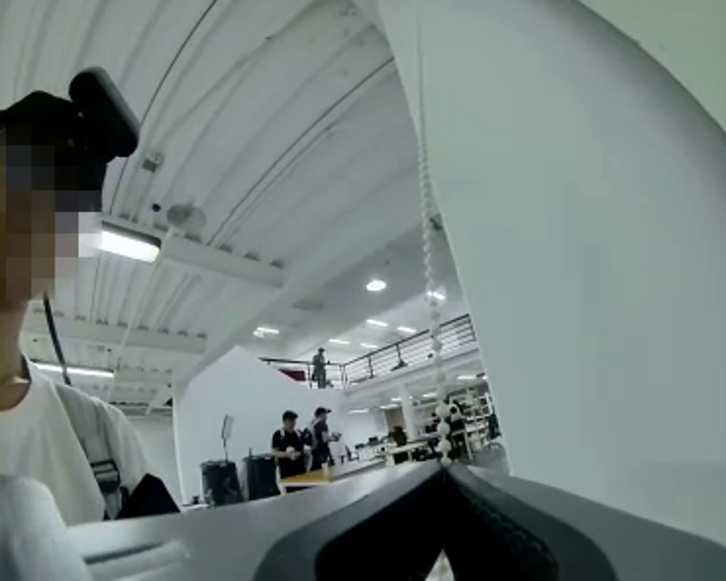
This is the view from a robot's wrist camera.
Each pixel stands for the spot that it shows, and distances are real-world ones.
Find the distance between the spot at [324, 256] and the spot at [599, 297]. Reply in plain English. The distance from the spot at [324, 256] to the spot at [599, 297] is 2.00 m.
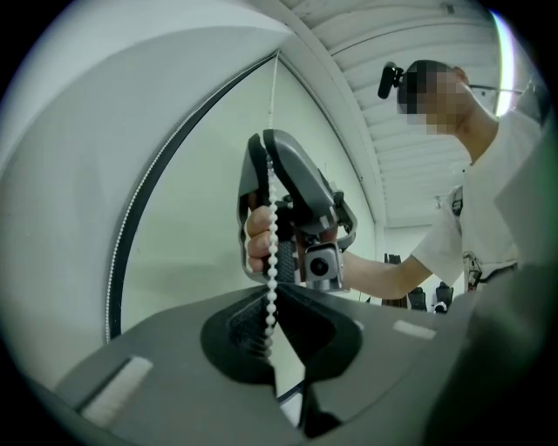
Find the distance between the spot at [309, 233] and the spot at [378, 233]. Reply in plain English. The distance from the spot at [309, 233] to the spot at [378, 233] is 3.08 m.
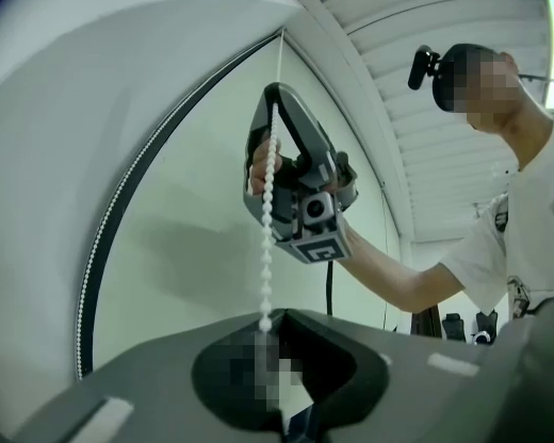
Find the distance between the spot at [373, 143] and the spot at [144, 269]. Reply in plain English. The distance from the spot at [373, 143] to the spot at [144, 269] is 1.48 m.
